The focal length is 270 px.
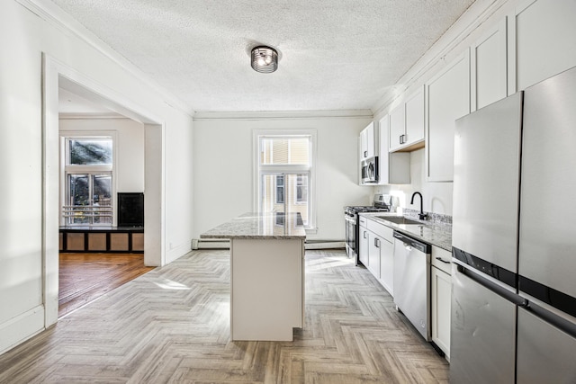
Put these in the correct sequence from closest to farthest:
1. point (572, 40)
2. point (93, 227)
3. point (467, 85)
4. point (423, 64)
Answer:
1. point (572, 40)
2. point (467, 85)
3. point (423, 64)
4. point (93, 227)

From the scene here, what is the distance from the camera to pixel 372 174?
4.36 m

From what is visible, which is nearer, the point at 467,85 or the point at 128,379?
the point at 128,379

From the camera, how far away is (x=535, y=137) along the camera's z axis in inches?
39.4

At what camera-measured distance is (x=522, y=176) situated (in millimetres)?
1058

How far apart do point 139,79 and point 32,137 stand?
5.73ft

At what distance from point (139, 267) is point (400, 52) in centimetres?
463

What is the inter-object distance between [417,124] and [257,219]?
200 cm

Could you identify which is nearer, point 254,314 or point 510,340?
point 510,340

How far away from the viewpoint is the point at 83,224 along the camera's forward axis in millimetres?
5461

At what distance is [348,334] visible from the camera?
228 cm

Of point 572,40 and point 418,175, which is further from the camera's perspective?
point 418,175

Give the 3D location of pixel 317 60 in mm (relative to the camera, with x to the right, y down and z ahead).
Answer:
(347, -1557, 3211)

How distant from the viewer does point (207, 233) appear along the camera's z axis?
203cm

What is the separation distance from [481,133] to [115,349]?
2.81 metres

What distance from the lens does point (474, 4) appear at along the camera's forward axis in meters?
2.19

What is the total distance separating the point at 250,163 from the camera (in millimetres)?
5434

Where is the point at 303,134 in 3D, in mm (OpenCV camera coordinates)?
(311, -1138, 5355)

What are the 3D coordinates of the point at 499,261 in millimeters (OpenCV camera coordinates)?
(922, 303, 1185)

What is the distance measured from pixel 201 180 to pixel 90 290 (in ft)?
8.96

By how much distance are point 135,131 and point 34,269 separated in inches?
153

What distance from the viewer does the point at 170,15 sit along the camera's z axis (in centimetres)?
238

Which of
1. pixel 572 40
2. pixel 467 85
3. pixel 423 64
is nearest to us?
pixel 572 40
